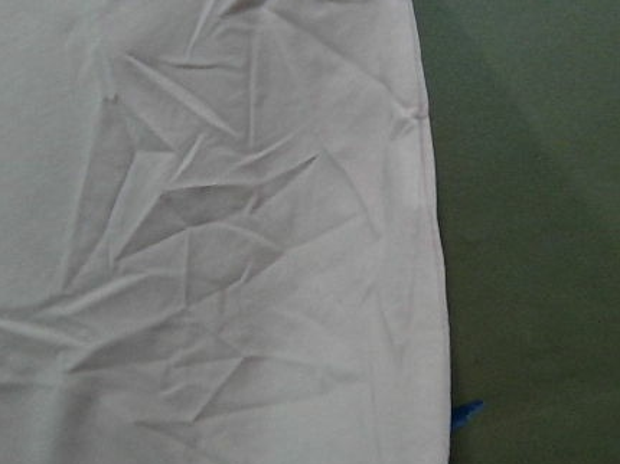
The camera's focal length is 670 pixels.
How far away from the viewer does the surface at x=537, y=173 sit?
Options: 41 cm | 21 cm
21 cm

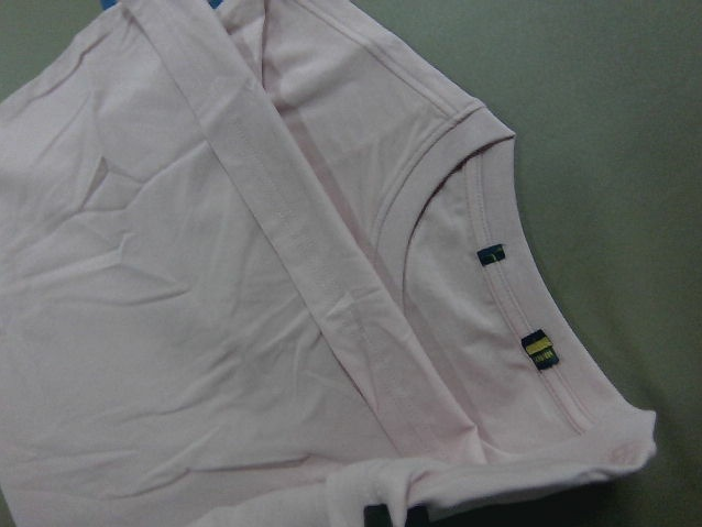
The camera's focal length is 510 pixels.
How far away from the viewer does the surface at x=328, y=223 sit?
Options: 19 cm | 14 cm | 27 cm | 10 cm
27 cm

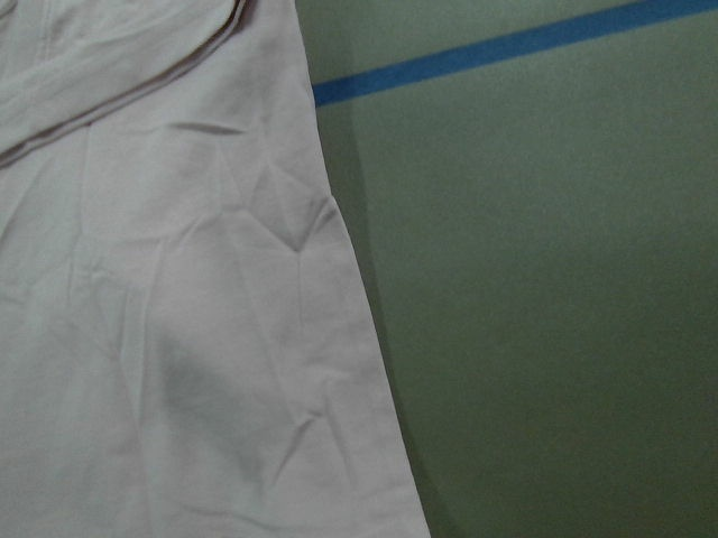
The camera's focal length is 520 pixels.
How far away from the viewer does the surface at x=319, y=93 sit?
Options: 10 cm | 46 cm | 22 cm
22 cm

